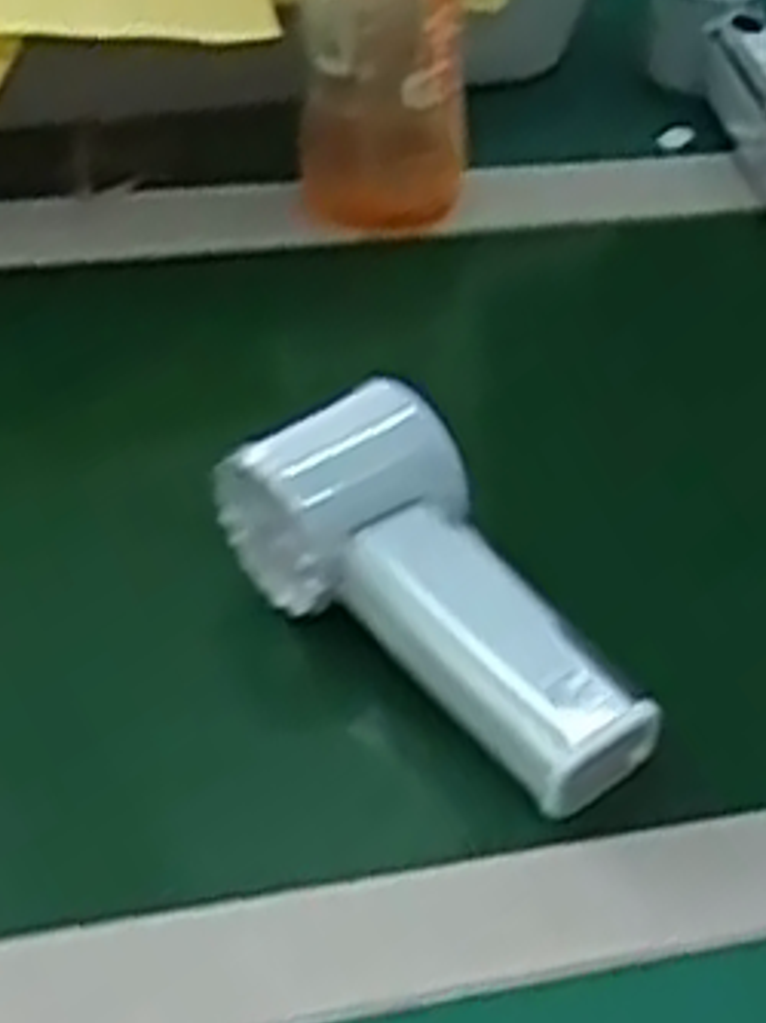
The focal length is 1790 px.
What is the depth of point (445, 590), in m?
0.512
